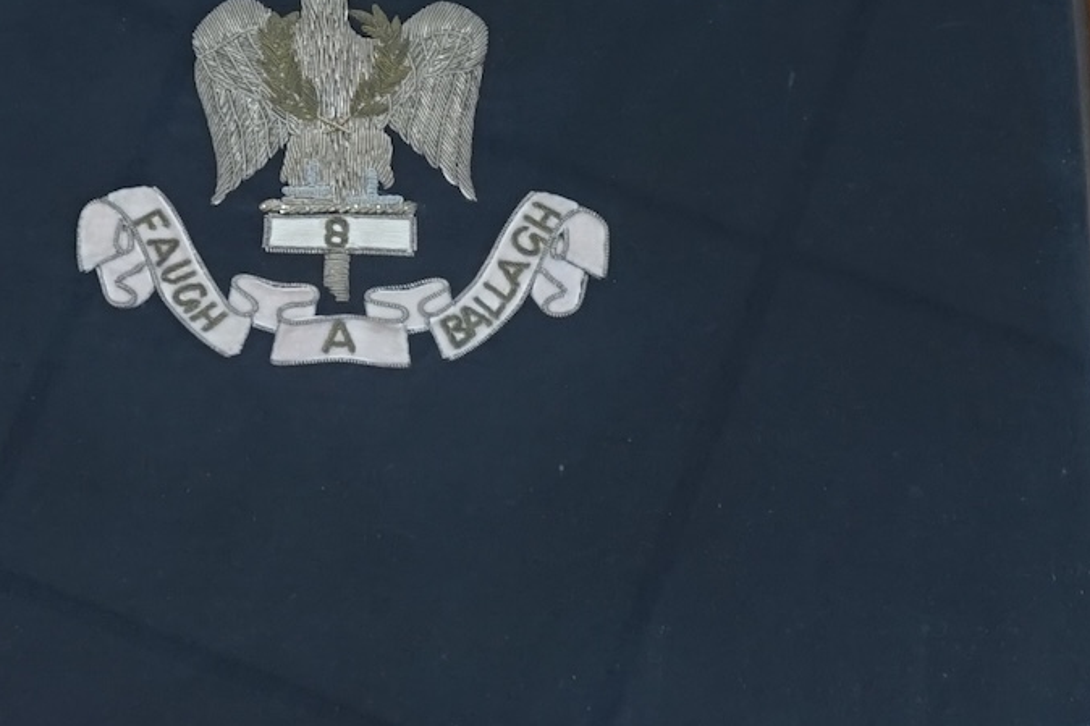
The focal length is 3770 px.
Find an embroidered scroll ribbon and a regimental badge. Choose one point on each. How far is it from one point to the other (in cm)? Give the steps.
Embroidered scroll ribbon: pixel (340, 335), depth ~ 154.9 cm
Regimental badge: pixel (340, 143), depth ~ 156.9 cm
Gap across the image ~ 8.0 cm
Depth gap = 156.9 - 154.9 = 2.0 cm
Straight-line distance = sqrt(gap across the image**2 + depth gap**2) = sqrt(8.0**2 + 2.0**2) = 8.2 cm
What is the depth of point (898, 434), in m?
1.536
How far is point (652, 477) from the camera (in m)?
1.530
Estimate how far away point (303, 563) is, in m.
1.527
